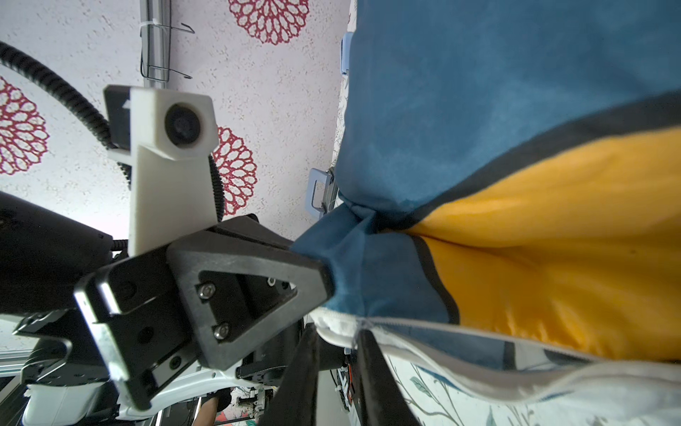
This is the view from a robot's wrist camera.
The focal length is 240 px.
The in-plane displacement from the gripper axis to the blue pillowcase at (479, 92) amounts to 3.6 centimetres to the right and 8.6 centimetres up.
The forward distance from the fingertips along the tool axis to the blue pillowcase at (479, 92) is 0.5 centimetres.
